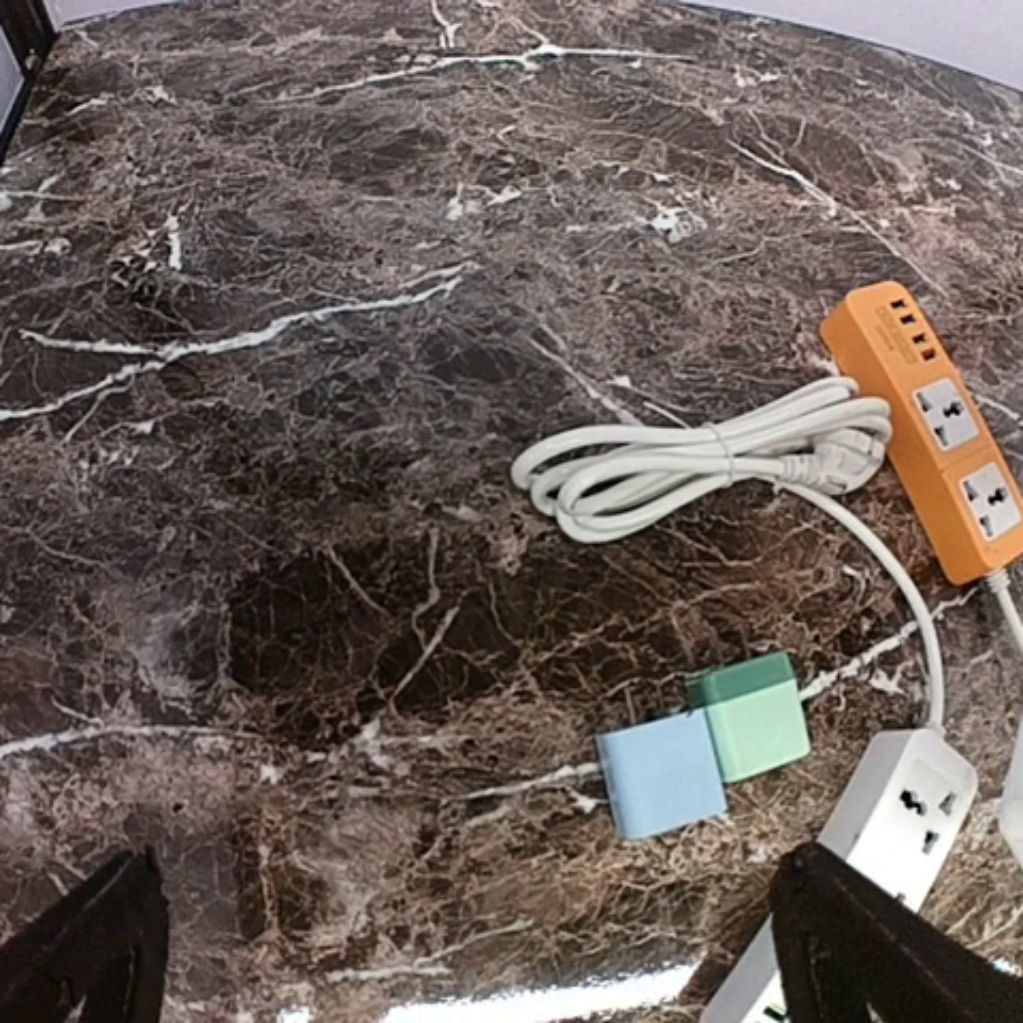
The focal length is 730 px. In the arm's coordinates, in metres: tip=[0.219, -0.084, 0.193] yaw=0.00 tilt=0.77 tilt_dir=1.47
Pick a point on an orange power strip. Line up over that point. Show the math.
Orange power strip: pixel (951, 467)
Where the gripper would land: (431, 816)
Offset right in the image: about 0.249 m
Offset up in the image: about 0.138 m
Image right, in the arm's axes = (cos(yaw), sin(yaw)) = (cos(0.00), sin(0.00)) = (1.000, 0.000)
Image up, in the arm's axes = (-sin(yaw), cos(yaw)) = (0.000, 1.000)
Move = offset right * image right + offset up * image up = 0.249 * (1.000, 0.000) + 0.138 * (0.000, 1.000) = (0.249, 0.138) m
New position = tip + move = (0.219, -0.084) + (0.249, 0.138) = (0.468, 0.054) m
Length of the move = sqrt(0.249^2 + 0.138^2) = 0.285 m
Lined up before the move (within 0.02 m)? 0.285 >= 0.02, so no
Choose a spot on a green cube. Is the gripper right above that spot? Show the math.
Green cube: pixel (751, 697)
Where the gripper would land: (431, 816)
Offset right in the image: about 0.123 m
Offset up in the image: about 0.039 m
Image right, in the arm's axes = (cos(yaw), sin(yaw)) = (cos(0.00), sin(0.00)) = (1.000, 0.000)
Image up, in the arm's axes = (-sin(yaw), cos(yaw)) = (0.000, 1.000)
Move = offset right * image right + offset up * image up = 0.123 * (1.000, 0.000) + 0.039 * (0.000, 1.000) = (0.123, 0.039) m
New position = tip + move = (0.219, -0.084) + (0.123, 0.039) = (0.342, -0.045) m
Length of the move = sqrt(0.123^2 + 0.039^2) = 0.129 m
Lined up (within 0.02 m)? 0.129 >= 0.02, so no
